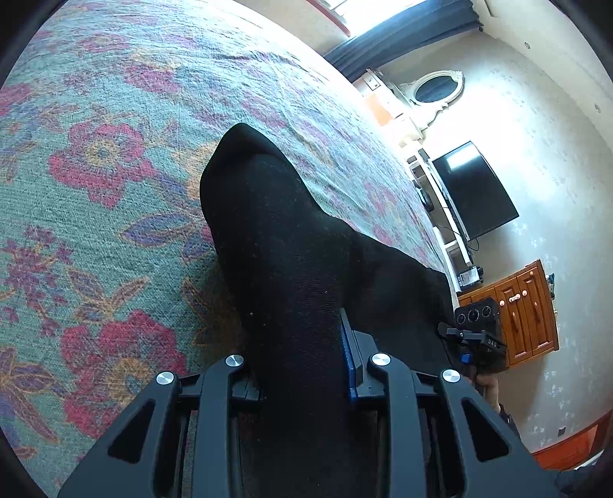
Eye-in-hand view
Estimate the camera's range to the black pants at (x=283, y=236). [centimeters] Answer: 10.0 centimeters.
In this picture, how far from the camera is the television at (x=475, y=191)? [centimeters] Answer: 154.8 centimeters.
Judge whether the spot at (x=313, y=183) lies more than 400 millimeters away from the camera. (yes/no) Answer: No.
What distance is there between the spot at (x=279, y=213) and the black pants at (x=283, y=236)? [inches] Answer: 0.5 inches.
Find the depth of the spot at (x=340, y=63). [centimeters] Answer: 219.1 centimeters.
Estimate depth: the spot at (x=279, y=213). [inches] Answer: 4.1 inches.
